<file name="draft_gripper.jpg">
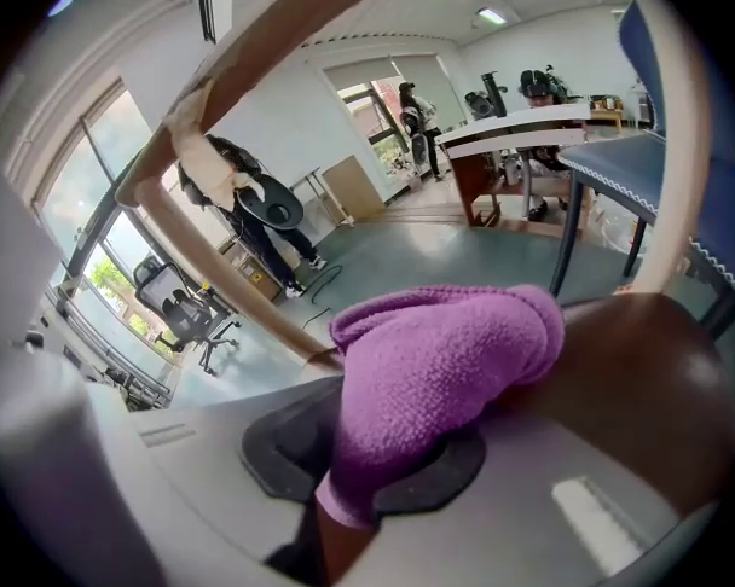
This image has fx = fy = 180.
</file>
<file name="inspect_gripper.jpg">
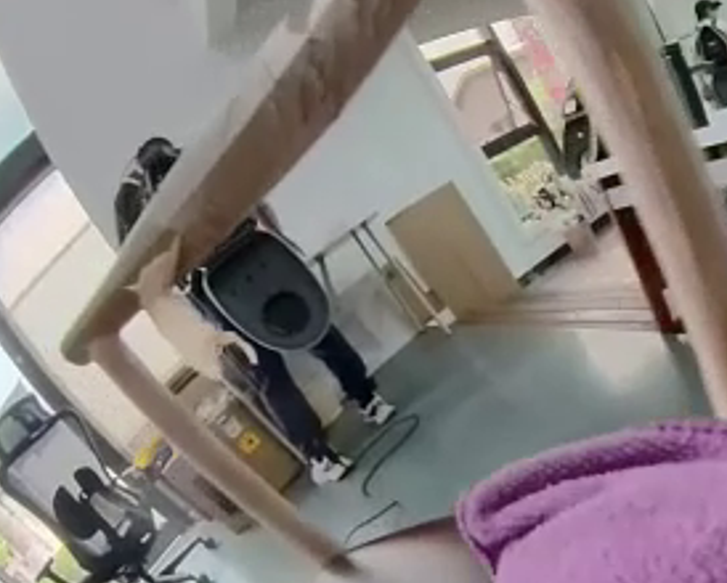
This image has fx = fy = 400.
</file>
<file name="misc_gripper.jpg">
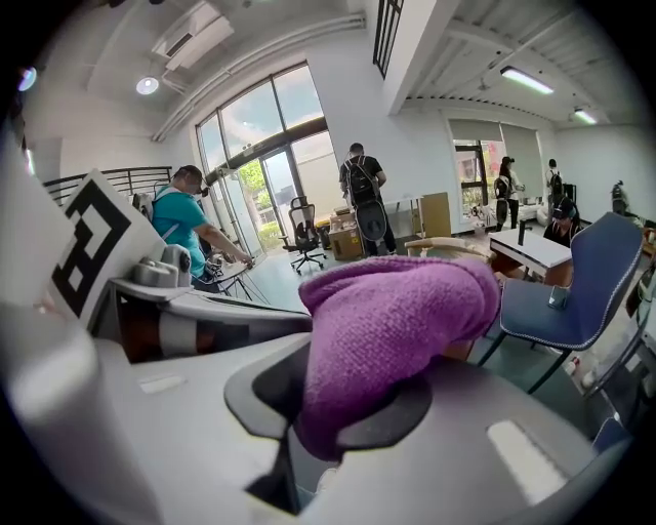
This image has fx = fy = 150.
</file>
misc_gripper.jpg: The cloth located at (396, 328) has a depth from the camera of 5 cm.
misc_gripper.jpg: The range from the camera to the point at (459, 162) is 233 cm.
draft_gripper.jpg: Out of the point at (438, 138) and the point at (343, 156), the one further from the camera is the point at (343, 156).
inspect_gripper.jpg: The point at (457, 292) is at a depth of 279 cm.
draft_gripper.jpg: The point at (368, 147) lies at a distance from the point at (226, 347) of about 317 cm.
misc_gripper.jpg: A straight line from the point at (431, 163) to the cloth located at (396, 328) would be 343 cm long.
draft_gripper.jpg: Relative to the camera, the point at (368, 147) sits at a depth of 229 cm.
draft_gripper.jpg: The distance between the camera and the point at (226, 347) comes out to 158 cm.
